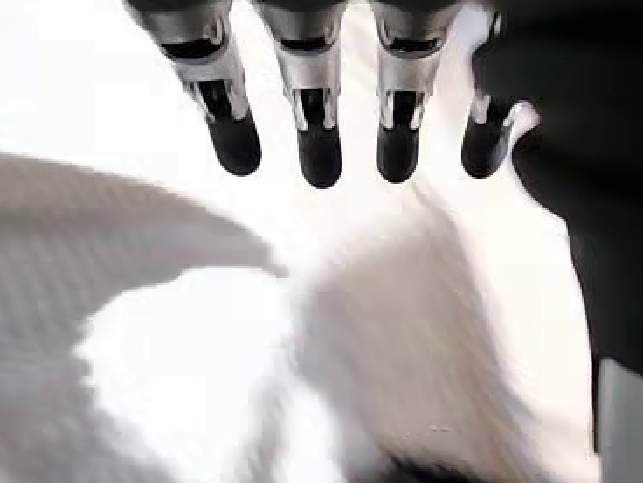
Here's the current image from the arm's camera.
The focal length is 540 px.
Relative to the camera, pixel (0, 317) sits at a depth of 12.8 centimetres.
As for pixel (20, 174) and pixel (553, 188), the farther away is pixel (20, 174).
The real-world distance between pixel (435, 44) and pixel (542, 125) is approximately 6.5 centimetres.
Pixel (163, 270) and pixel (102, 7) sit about 8.2 centimetres from each other.
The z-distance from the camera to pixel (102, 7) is 18.0 centimetres.
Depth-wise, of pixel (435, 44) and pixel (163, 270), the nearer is pixel (435, 44).
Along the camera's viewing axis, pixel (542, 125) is 6.0 centimetres out.
